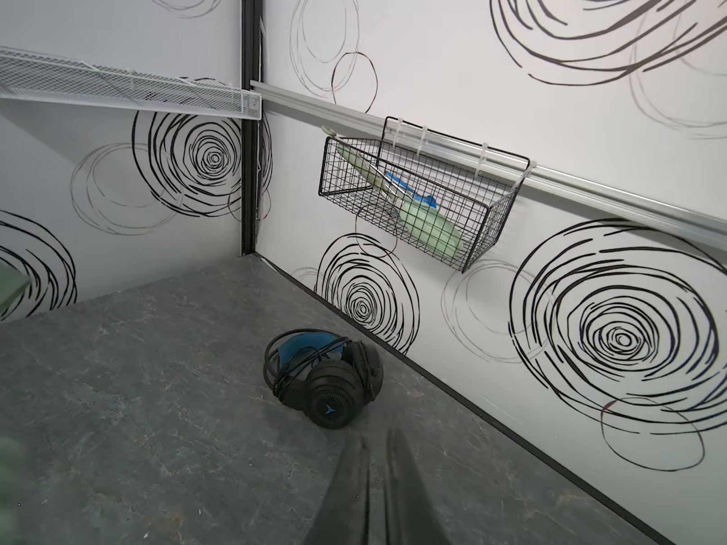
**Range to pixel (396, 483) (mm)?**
71 millimeters

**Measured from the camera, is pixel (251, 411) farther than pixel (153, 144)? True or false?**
false

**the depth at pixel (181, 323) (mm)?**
635 millimeters

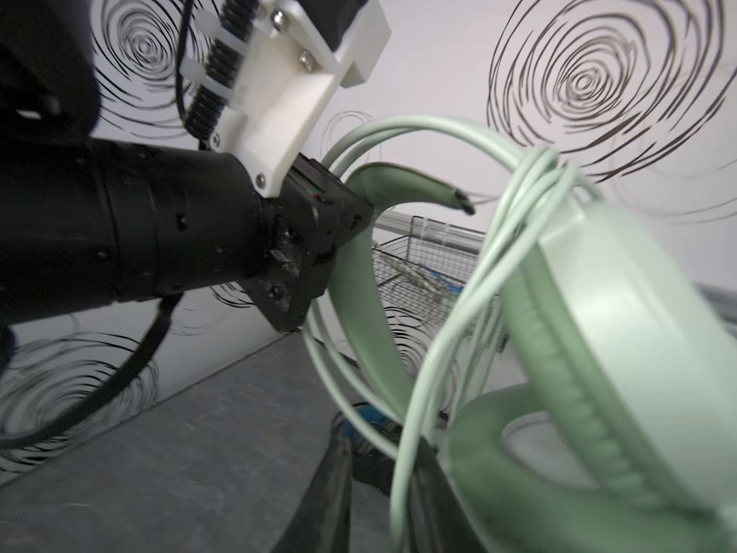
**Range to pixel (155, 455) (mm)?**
607 millimeters

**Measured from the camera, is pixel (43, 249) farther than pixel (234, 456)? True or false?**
false

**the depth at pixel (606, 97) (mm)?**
457 millimeters

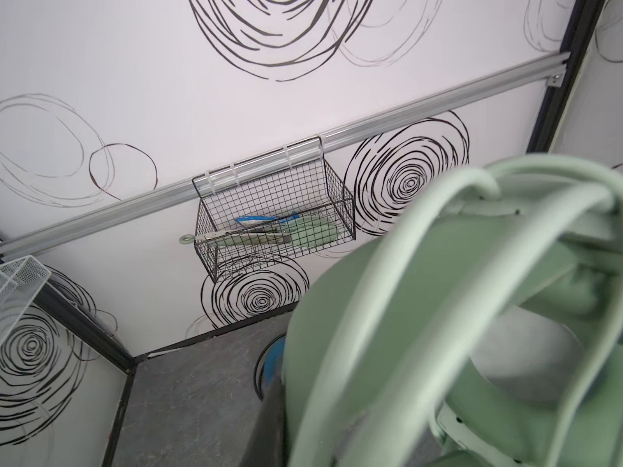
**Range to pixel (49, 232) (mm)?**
462 millimeters

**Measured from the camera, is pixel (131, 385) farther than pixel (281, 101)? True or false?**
true

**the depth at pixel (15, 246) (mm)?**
453 millimeters

